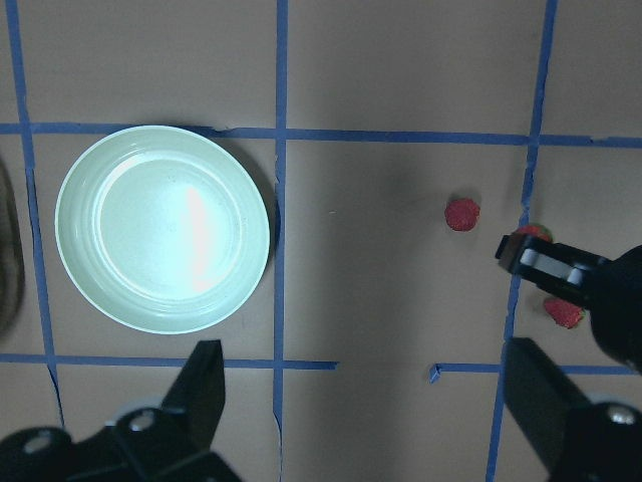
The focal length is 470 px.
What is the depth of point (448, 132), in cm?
43.3
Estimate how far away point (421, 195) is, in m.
0.45
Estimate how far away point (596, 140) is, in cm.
43.7
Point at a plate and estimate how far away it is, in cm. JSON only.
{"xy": [164, 230], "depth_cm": 44.9}
